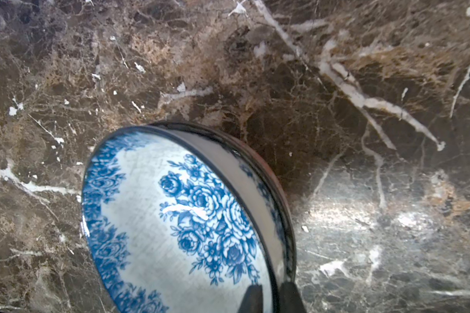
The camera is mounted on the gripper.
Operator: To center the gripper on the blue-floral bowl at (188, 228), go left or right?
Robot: Left!
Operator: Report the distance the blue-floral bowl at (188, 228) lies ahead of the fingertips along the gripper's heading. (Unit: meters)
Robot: Roughly 0.065 meters ahead of the tips.
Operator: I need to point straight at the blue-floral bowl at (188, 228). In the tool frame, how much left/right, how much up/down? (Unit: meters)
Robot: Move the gripper 0.051 meters to the left and 0.028 meters down.
